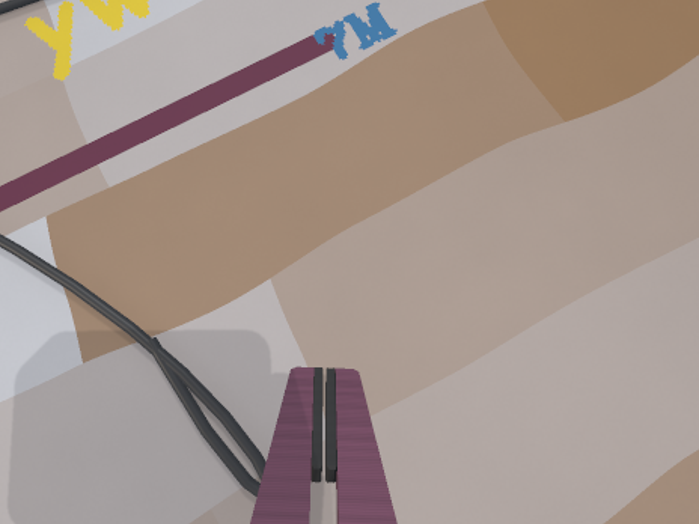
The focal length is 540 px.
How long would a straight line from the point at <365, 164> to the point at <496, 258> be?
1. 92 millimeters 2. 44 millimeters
2

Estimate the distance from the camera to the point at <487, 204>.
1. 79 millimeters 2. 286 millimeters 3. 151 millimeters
3

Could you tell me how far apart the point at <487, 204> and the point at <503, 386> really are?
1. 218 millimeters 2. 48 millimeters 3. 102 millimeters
2

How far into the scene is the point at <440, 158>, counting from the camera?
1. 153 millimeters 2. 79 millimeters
1

